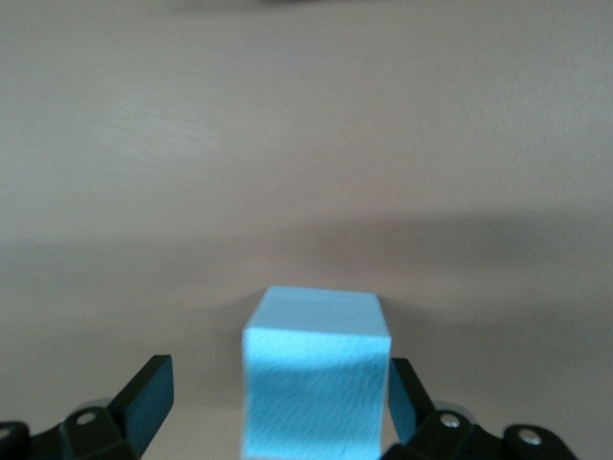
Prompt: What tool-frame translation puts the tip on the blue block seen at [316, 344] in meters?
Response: right: 0.014 m, then up: 0.018 m, then back: 0.018 m

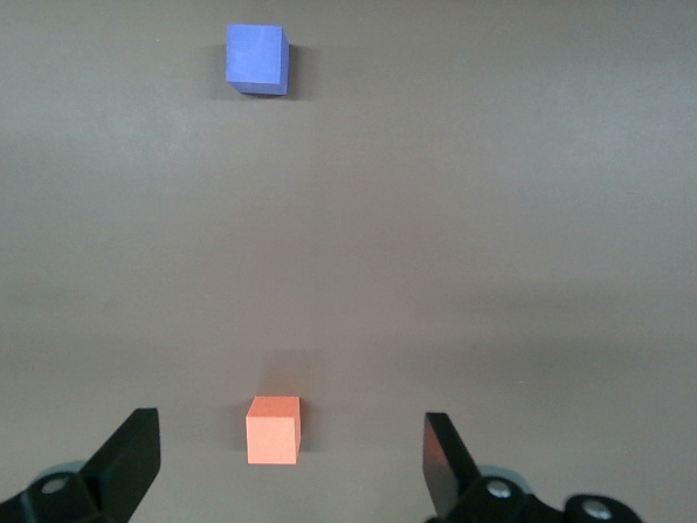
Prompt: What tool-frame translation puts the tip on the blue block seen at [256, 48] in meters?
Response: left: 0.060 m, then up: 0.242 m, then forward: 0.348 m

